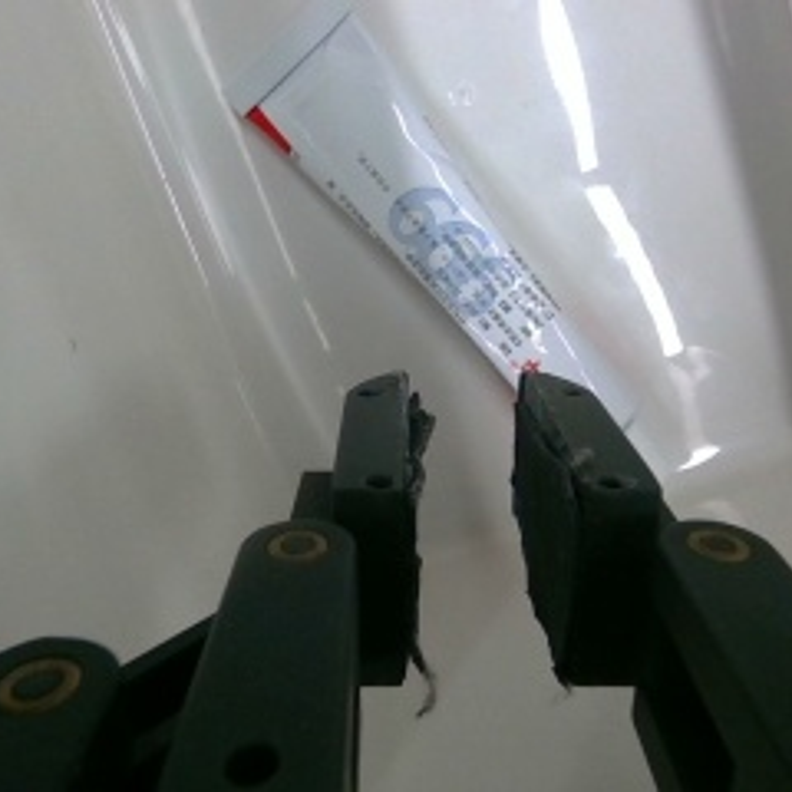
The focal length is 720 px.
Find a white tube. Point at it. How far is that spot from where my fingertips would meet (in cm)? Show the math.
Where the fingertips would meet: pixel (464, 437), depth ≈ 11.2 cm
White tube: pixel (318, 90), depth ≈ 16.5 cm
Forward = object depth - fingertip depth = 16.5 - 11.2 = 5.3 cm
Right of the fingertips ≈ -2.9 cm
Down from the fingertips ≈ -7.7 cm
Distance = sqrt(forward^2 + right^2 + down^2) = sqrt(5.3^2 + (-2.9)^2 + (-7.7)^2) = 9.8 cm
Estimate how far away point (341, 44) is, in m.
0.163
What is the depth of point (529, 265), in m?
0.173
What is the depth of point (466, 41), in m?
0.162
